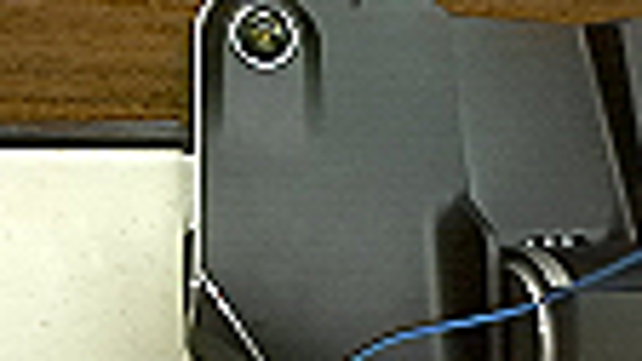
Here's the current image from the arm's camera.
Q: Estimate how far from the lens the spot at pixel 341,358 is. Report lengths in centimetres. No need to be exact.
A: About 39 cm.
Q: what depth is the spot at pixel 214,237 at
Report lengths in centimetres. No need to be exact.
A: About 41 cm.
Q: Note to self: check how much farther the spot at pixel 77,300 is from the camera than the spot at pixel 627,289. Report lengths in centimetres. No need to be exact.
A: About 37 cm.
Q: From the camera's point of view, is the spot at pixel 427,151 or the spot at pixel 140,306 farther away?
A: The spot at pixel 140,306.
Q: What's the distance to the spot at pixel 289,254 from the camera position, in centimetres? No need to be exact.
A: About 42 cm.
